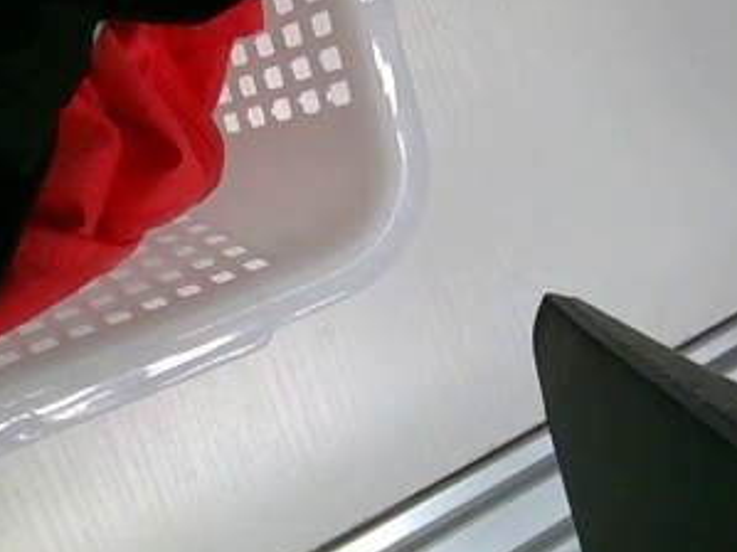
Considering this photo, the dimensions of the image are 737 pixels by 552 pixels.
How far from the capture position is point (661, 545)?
10.9 centimetres

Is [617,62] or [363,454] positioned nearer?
[363,454]

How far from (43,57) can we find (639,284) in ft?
1.07

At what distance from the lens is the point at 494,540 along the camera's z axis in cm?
41.9

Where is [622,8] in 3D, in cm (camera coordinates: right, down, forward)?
(11.5, -12.2, 44.4)

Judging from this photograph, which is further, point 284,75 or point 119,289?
point 284,75

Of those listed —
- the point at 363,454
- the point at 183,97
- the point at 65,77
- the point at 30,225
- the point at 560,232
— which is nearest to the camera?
the point at 65,77

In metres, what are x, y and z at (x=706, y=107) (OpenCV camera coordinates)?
(0.159, -0.081, 0.472)

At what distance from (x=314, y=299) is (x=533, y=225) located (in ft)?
0.61

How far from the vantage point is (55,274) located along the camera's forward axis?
0.25 meters

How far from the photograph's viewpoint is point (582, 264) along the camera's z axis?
1.440ft

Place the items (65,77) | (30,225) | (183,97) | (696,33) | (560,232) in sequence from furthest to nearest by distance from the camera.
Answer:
(696,33)
(560,232)
(183,97)
(30,225)
(65,77)

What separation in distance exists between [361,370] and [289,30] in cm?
15.6

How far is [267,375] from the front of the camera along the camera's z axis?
0.37 meters

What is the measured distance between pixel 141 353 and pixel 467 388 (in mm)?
200

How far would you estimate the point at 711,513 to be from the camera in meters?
0.10

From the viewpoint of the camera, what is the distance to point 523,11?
41.8 cm

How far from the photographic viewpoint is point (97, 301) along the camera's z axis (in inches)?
10.16

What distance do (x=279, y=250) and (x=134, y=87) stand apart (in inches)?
2.39

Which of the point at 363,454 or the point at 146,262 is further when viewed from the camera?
the point at 363,454

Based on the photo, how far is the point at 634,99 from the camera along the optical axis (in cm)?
45.0

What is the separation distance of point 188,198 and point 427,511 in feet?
0.62

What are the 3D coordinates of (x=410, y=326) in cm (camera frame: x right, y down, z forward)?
(1.6, 2.0, 39.7)
